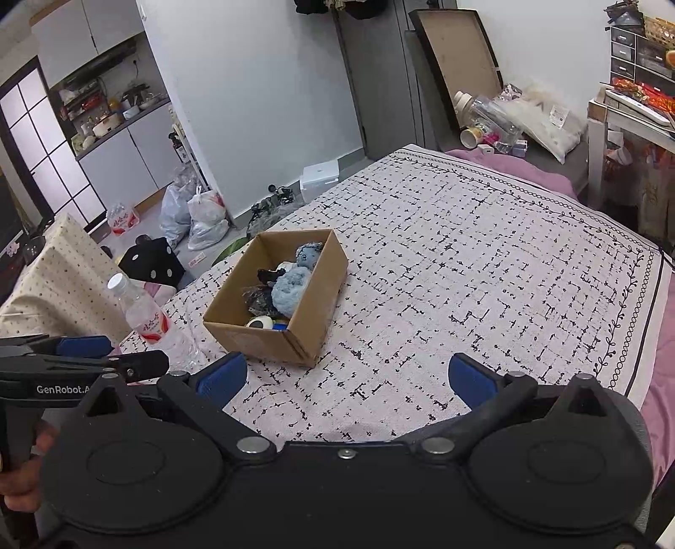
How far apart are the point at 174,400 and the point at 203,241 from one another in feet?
5.28

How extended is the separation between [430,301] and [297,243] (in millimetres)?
235

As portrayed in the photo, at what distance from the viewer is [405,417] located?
1.103 ft

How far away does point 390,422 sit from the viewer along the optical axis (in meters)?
0.34

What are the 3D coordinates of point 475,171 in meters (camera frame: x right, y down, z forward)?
(0.295, -0.246, 0.653)

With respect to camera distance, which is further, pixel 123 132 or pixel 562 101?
pixel 123 132

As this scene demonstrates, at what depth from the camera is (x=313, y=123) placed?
1.54 m

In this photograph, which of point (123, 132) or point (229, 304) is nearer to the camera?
point (229, 304)

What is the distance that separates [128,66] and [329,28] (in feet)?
6.37

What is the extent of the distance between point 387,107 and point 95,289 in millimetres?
1505

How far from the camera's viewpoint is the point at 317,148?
1641 mm

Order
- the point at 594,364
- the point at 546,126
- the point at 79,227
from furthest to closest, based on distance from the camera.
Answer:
1. the point at 546,126
2. the point at 79,227
3. the point at 594,364

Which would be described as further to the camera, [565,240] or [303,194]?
[303,194]

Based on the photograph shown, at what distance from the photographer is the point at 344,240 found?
23.67 inches

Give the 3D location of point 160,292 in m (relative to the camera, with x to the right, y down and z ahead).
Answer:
(-0.746, 0.057, 1.109)

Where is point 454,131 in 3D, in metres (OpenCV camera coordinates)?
(0.328, -0.444, 0.843)

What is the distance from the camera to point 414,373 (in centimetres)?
37.5

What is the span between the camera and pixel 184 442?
51 millimetres

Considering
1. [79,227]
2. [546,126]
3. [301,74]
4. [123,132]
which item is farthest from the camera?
[123,132]

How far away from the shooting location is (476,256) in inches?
19.38

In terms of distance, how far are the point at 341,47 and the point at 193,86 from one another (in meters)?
0.81

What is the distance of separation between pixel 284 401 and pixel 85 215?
3.08m

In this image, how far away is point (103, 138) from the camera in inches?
66.36
